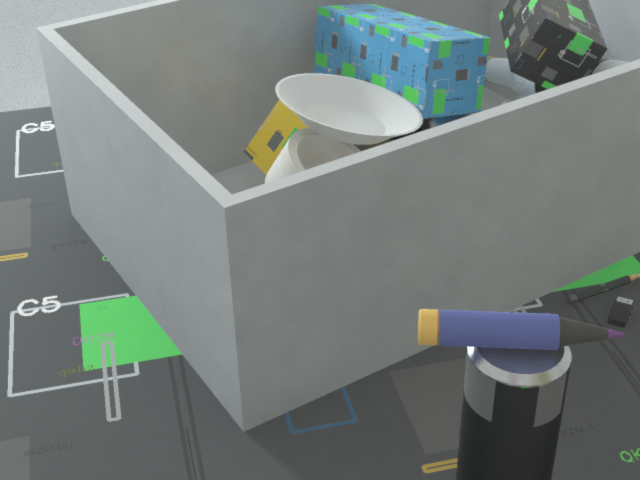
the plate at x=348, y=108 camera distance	38 inches
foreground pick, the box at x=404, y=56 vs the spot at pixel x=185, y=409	the spot at pixel x=185, y=409
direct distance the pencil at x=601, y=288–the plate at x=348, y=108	12 inches
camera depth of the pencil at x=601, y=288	37 inches
